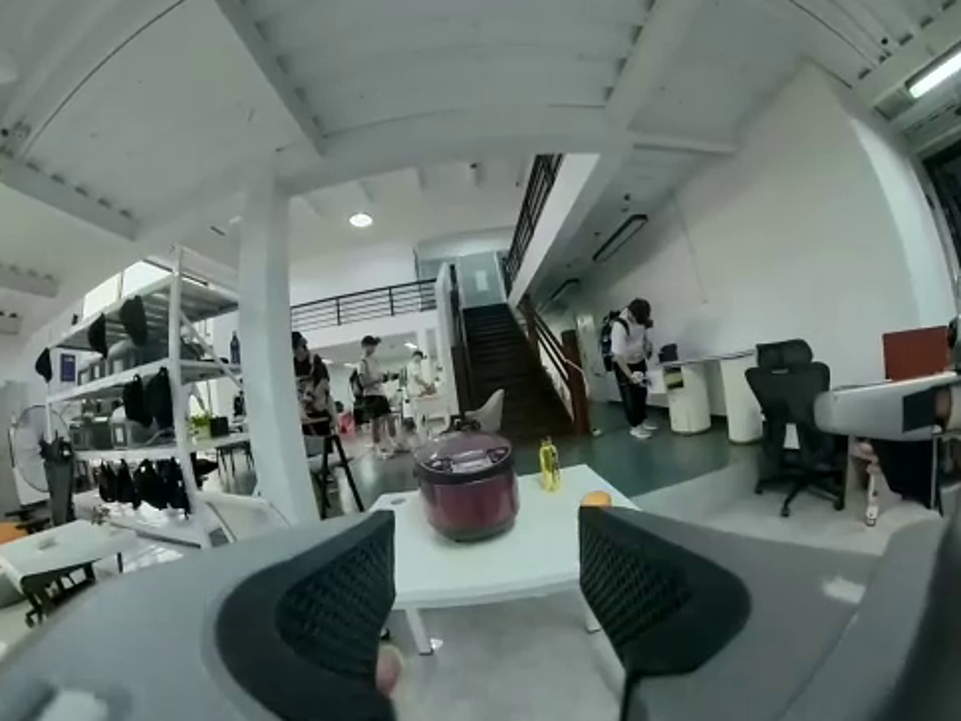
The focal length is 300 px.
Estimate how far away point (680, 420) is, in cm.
262.3
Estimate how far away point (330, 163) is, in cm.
154.8
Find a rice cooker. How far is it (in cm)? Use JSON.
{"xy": [465, 473], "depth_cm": 60.5}
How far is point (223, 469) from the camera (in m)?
3.550
